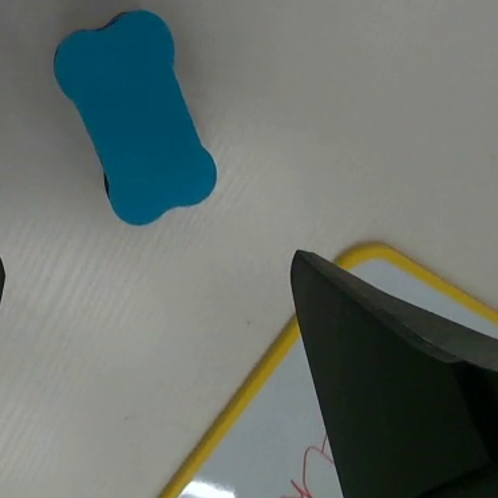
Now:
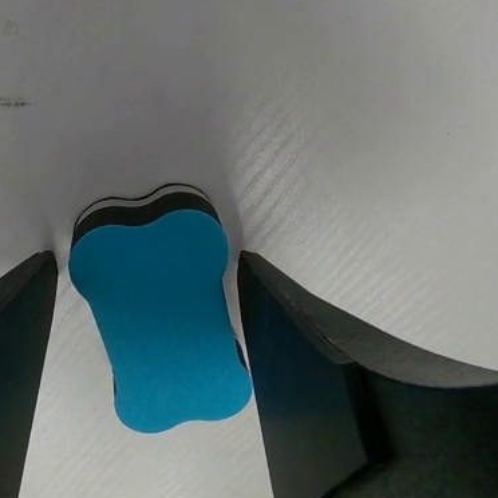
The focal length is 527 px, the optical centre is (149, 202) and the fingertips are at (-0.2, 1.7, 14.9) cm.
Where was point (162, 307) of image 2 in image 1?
[135, 99]
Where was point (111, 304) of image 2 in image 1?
[92, 100]
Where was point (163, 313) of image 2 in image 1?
[137, 105]
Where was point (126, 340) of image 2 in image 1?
[110, 134]
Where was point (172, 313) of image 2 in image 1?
[143, 103]
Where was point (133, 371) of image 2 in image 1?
[119, 164]
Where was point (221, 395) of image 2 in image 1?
[194, 178]
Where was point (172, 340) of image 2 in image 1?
[146, 129]
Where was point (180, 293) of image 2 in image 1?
[147, 83]
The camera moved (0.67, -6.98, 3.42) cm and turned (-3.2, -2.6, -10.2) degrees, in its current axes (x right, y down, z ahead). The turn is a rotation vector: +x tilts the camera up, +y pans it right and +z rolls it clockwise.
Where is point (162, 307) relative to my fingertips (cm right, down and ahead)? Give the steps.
Match in image 1: (135, 99)
Lens distortion: small
Corrected for the turn = (135, 99) rotated by (3.2, 2.6, 10.2) degrees = (180, 69)
Disparity in y = 69 - 307 = -238 px
Pixels from centre = 69 - 202 = -133 px
Depth = (focal length * move down - pixels from centre * move ahead) / disparity = (527 * (-6.98) - (-133) * 3.42) / (-238) = (-3678.46 - (-454.86)) / (-238) = -3223.6 / (-238) = 13.5 cm
Right of the camera = (x - centre x) * depth / focal length = (162 - 149) * 13.5 / 527 = 0.3 cm
Down from the camera = (y - centre y) * depth / focal length = (307 - 202) * 13.5 / 527 = 2.7 cm
Offset = (right, down, depth) - fingertips = (0.3, 2.7, 13.5) - (-0.2, 1.7, 14.9) = (0.5, 1.0, -1.4) cm
If I closed now, would that point be between the fingertips? yes
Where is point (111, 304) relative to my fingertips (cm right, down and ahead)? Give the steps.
Match in image 1: (92, 100)
Lens distortion: small
Corrected for the turn = (92, 100) rotated by (3.2, 2.6, 10.2) degrees = (137, 63)
Disparity in y = 63 - 304 = -241 px
Pixels from centre = 63 - 202 = -139 px
Depth = (focal length * move down - pixels from centre * move ahead) / disparity = (527 * (-6.98) - (-139) * 3.42) / (-241) = (-3678.46 - (-475.38)) / (-241) = -3203.08 / (-241) = 13.3 cm
Right of the camera = (x - centre x) * depth / focal length = (111 - 149) * 13.3 / 527 = -1.0 cm
Down from the camera = (y - centre y) * depth / focal length = (304 - 202) * 13.3 / 527 = 2.6 cm
Offset = (right, down, depth) - fingertips = (-1.0, 2.6, 13.3) - (-0.2, 1.7, 14.9) = (-0.8, 0.9, -1.6) cm
If I closed now, would that point be between the fingertips? yes
